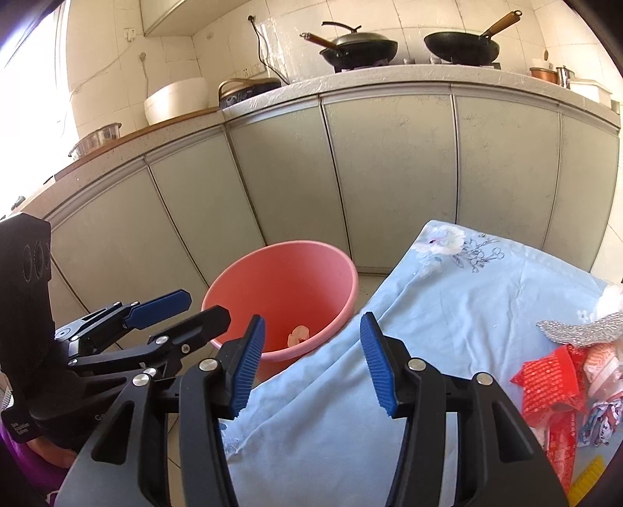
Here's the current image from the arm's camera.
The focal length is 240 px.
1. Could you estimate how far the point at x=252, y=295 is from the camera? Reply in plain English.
Close to 41.4cm.
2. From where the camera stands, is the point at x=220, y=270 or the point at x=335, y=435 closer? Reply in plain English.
the point at x=335, y=435
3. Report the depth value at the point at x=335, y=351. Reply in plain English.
22.6cm or so.
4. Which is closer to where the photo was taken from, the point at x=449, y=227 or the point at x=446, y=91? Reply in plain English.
The point at x=449, y=227 is the nearer one.
